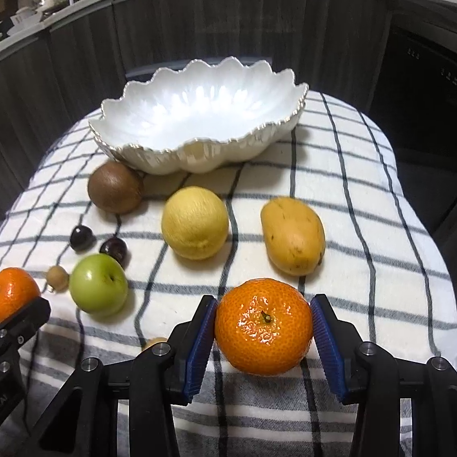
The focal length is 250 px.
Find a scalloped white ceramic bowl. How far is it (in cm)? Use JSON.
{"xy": [201, 116], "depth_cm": 35.2}
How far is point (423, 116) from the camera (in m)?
0.516
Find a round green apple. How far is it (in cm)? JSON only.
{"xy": [97, 282], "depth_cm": 14.6}
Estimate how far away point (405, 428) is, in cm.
12.0
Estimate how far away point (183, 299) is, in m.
0.187
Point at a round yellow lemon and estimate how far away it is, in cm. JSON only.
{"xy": [194, 216], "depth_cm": 17.4}
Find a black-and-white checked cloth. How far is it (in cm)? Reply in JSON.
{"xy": [283, 428], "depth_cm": 13.1}
